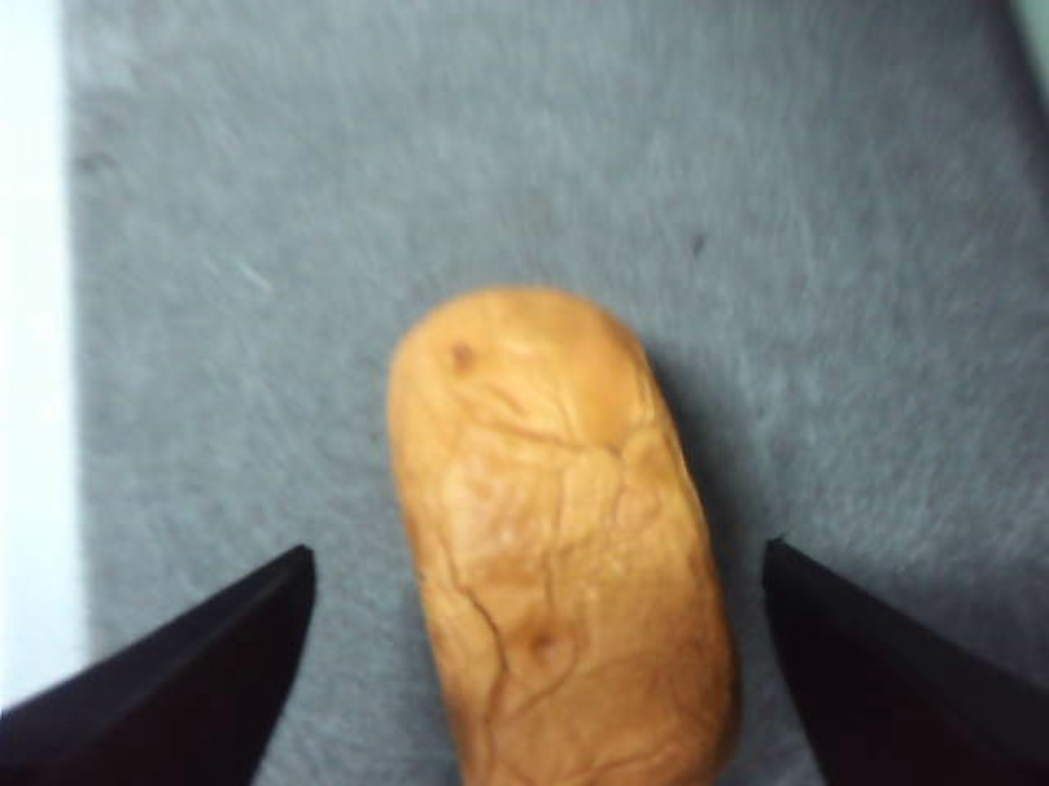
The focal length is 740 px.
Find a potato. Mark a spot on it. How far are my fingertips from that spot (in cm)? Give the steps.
Where the fingertips would meet: at (543, 567), depth ~ 12.3 cm
Potato: at (558, 541), depth ~ 10.6 cm
Forward = object depth - fingertip depth = 10.6 - 12.3 = -1.7 cm
Right of the fingertips ~ 0.2 cm
Down from the fingertips ~ -0.8 cm
Straight-line distance = sqrt(forward**2 + right**2 + down**2) = sqrt((-1.7)**2 + 0.2**2 + (-0.8)**2) = 1.9 cm
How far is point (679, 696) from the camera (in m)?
0.103
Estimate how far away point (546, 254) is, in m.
0.163
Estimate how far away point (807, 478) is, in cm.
15.0
